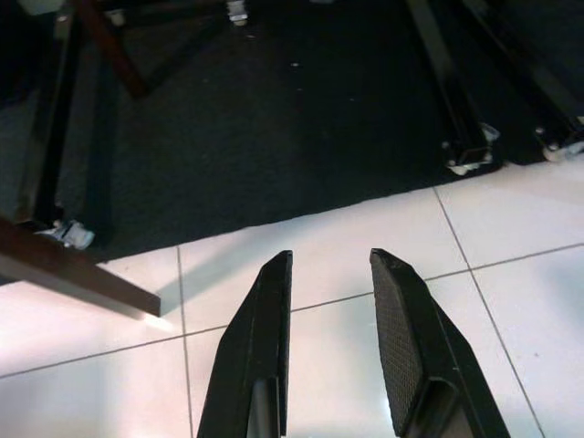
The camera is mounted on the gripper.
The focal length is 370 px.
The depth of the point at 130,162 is 84.1 cm.
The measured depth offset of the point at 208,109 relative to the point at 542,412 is 32.8 cm.
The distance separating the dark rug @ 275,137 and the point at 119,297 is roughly 45.1 cm.
